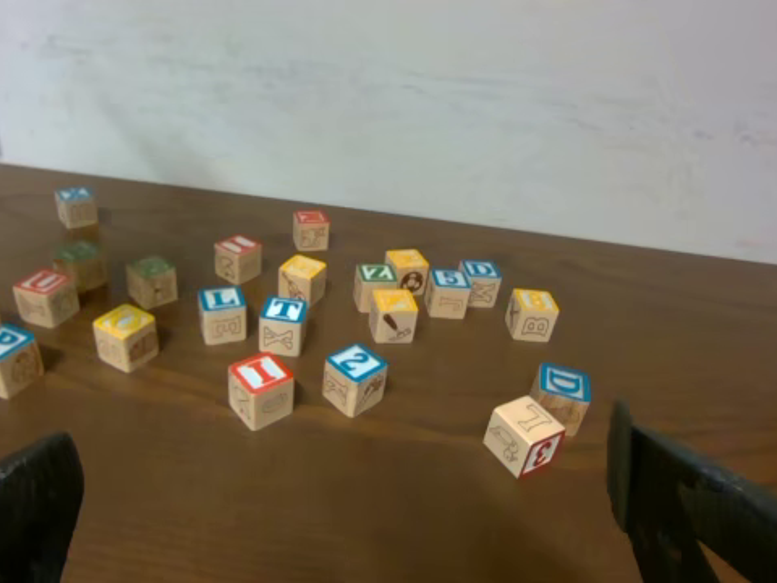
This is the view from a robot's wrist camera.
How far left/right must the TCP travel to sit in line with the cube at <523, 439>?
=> right by 10.2 centimeters
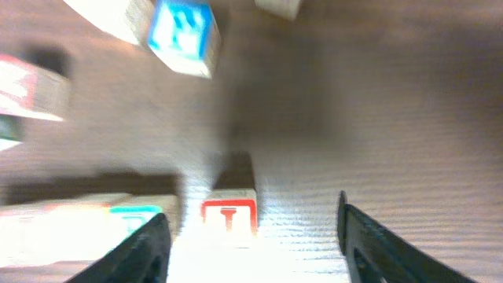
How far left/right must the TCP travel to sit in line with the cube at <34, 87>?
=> left by 12.5 centimeters
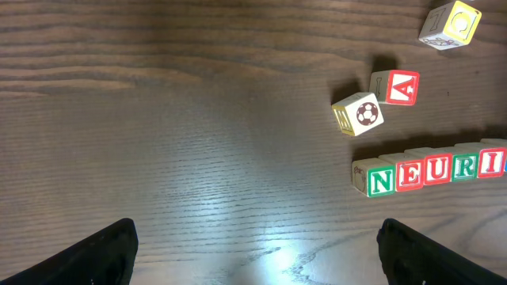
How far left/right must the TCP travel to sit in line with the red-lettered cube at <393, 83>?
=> right by 12.5 centimeters
